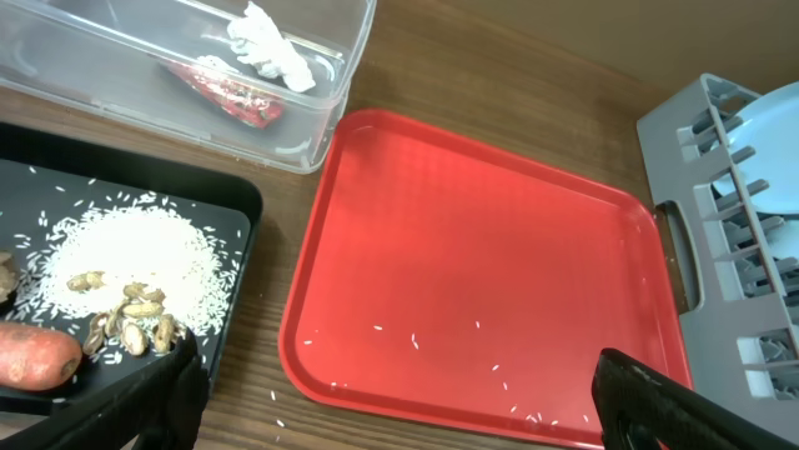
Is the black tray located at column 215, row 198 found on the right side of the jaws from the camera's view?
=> no
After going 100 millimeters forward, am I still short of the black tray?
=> yes
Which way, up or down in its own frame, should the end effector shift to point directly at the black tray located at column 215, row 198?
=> down
